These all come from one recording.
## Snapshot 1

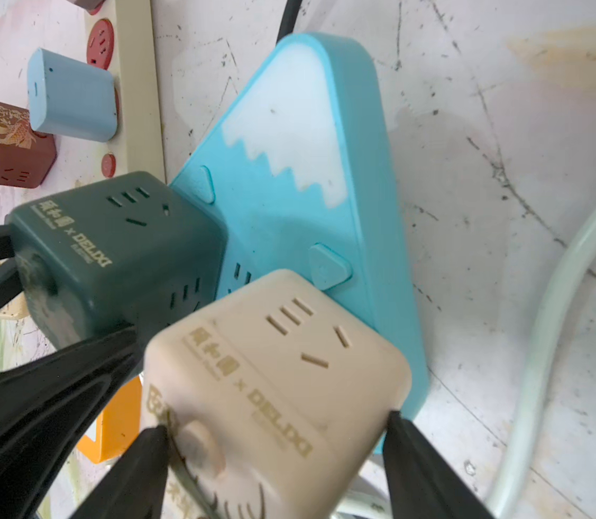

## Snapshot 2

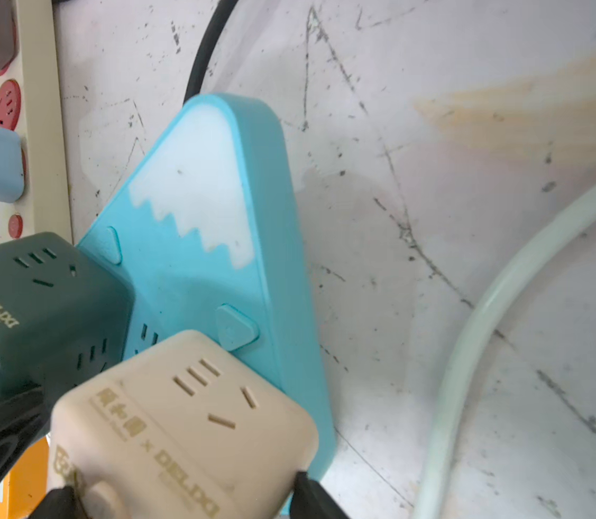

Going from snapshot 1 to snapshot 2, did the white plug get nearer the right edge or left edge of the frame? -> Left edge
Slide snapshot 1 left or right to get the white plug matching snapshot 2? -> Left
